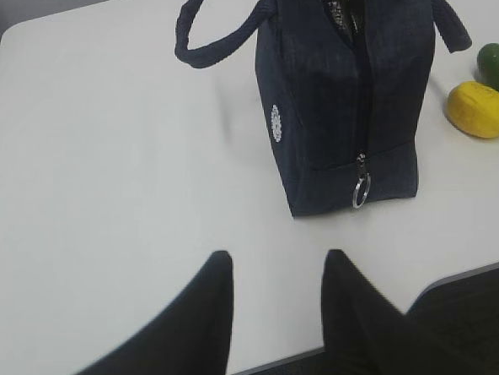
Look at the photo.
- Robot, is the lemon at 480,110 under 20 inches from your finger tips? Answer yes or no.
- Yes
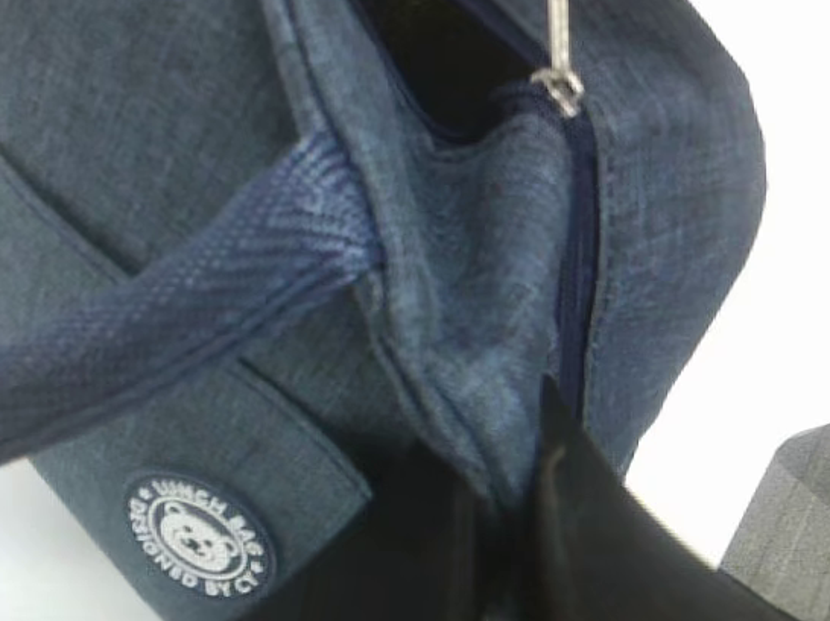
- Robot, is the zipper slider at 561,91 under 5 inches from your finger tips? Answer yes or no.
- Yes
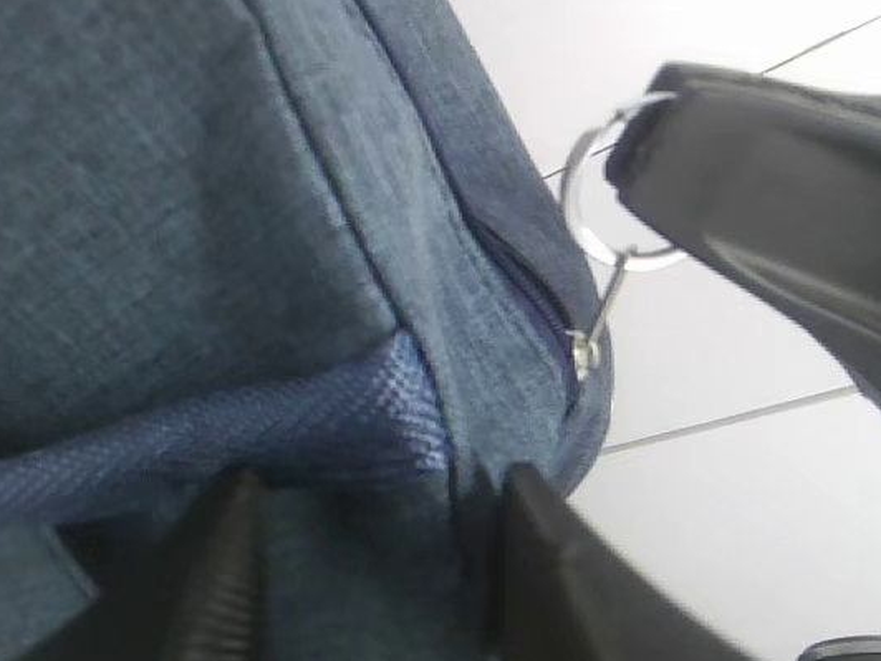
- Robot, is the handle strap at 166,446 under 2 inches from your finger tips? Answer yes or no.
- Yes
